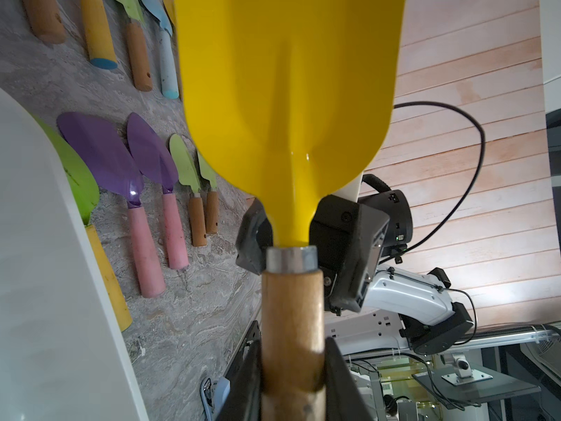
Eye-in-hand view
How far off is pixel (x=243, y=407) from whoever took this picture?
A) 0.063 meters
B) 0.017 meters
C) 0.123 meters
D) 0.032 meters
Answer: A)
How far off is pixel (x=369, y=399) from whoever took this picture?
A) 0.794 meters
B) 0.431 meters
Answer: A)
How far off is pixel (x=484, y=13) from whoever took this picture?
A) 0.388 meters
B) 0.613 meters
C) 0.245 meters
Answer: B)
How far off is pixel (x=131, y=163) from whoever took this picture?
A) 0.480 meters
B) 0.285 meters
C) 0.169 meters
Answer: B)
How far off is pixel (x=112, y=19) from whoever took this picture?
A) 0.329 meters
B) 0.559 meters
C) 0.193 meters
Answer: A)
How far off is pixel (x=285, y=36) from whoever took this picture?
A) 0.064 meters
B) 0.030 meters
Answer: A)
